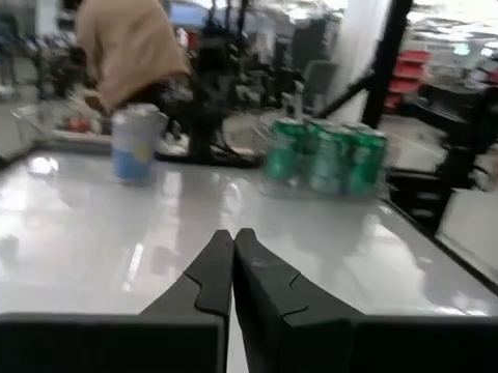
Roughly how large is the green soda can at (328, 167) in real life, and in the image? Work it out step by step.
Real size ≈ 12.6 cm
Edges: (323, 193), (338, 127)
Apparent size = √((338 - 323)² + (193 - 127)²) = 68 px
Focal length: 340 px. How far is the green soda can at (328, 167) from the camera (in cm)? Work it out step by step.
Distance = focal length · real size / apparent size = 340 · 12.6 / 68 = 63.0 cm
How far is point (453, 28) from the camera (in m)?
3.55
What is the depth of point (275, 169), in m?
0.68
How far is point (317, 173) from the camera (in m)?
0.64
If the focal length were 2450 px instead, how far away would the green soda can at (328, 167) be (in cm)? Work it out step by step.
Distance = focal length · real size / apparent size = 2450 · 12.6 / 68 = 454.0 cm
